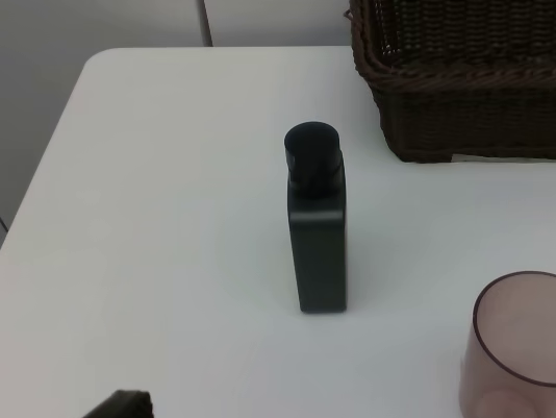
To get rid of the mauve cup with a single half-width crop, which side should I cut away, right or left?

right

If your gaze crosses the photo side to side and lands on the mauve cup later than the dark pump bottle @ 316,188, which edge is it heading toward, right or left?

right

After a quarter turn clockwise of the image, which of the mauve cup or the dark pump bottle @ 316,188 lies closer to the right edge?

the dark pump bottle

